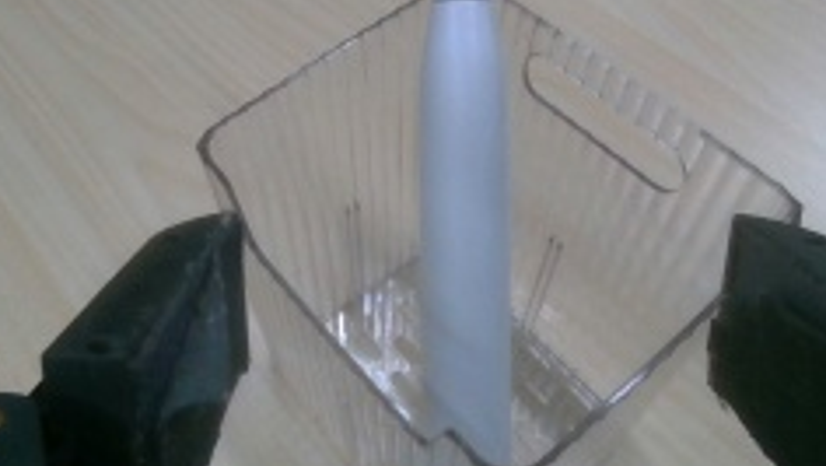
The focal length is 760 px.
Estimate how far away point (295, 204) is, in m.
0.221
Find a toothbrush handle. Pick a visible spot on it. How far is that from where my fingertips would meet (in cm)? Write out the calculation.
Where the fingertips would meet: pixel (471, 268), depth ≈ 11.2 cm
Toothbrush handle: pixel (467, 190), depth ≈ 19.0 cm
Ahead = object depth - fingertip depth = 19.0 - 11.2 = 7.8 cm
Right of the fingertips ≈ 0.5 cm
Down from the fingertips ≈ -1.4 cm
Total distance = √(ahead² + right² + down²) = √(7.8² + 0.5² + (-1.4)²) = 7.9 cm
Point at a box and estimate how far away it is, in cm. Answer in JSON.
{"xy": [327, 124], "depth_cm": 21.1}
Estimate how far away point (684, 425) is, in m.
0.254
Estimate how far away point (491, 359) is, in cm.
19.6
